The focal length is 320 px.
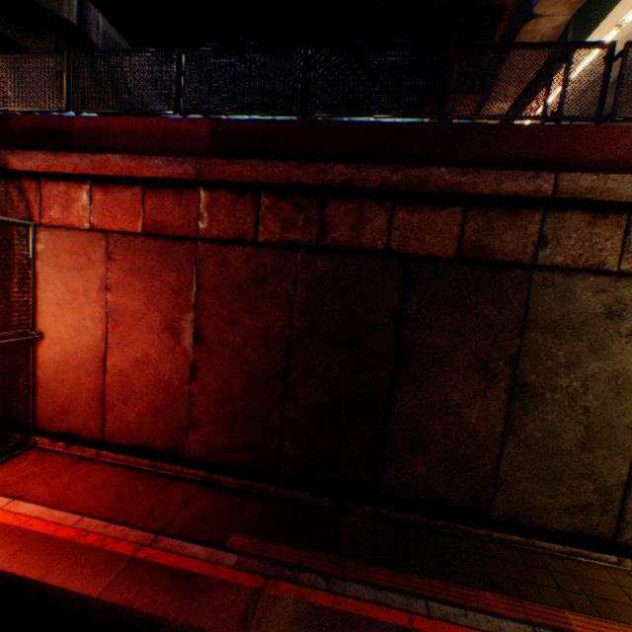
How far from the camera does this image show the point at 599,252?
5055 millimetres

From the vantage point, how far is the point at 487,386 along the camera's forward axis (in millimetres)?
5578

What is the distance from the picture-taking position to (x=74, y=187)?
6512 millimetres

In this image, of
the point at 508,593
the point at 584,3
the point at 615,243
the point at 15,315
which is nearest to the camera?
the point at 508,593

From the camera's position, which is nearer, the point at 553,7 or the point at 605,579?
the point at 605,579

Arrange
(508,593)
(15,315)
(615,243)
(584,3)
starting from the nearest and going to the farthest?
(508,593) → (615,243) → (15,315) → (584,3)

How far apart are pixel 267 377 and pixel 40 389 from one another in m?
5.39

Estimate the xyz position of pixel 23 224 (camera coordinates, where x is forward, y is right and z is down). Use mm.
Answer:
(6863, -6359, -1984)

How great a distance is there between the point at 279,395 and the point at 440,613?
3948 mm

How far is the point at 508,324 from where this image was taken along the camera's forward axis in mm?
5410

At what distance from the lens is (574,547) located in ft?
17.9

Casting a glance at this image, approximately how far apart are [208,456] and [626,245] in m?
8.38

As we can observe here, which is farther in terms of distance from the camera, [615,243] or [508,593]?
[615,243]

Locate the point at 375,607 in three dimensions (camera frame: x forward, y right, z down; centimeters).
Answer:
(426, 80, 393)

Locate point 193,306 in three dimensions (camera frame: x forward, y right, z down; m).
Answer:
(6.37, -2.48, -0.19)

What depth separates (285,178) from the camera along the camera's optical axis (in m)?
5.61

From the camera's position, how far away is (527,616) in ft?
14.2

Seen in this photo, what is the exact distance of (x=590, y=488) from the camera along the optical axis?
5.46 metres

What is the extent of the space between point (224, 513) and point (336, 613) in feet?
8.11

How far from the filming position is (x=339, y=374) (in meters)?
6.00

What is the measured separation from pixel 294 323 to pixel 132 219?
3.90 meters

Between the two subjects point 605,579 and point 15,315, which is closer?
point 605,579

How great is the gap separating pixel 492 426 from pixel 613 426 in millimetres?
1877
